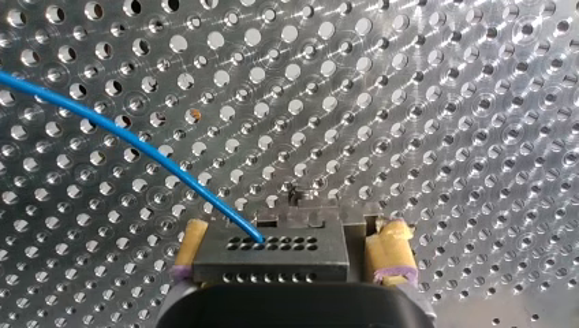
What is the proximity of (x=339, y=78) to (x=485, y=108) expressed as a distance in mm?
92

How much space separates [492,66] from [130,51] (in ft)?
0.67

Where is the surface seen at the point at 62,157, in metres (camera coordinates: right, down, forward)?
(-0.136, -0.011, 0.245)

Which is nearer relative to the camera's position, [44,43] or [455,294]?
[44,43]

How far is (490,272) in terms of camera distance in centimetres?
29.8

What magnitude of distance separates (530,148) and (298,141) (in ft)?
0.48

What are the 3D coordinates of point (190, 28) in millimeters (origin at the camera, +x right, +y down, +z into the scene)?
(-54, -79, 221)

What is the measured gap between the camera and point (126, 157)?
0.811 feet

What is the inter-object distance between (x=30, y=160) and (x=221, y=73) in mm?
126

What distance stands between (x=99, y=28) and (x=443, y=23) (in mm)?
186

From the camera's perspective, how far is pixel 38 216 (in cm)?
25.9

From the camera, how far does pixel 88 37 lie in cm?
22.0

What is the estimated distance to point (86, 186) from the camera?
0.830 ft

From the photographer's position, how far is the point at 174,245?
0.27 meters

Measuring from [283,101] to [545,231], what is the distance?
20.4cm

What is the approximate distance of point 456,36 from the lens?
231mm

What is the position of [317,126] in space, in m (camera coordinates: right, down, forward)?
(0.016, -0.030, 0.247)

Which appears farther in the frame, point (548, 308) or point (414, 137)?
point (548, 308)

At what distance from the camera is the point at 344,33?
226 mm

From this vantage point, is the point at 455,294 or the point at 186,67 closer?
the point at 186,67

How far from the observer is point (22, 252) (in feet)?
0.88
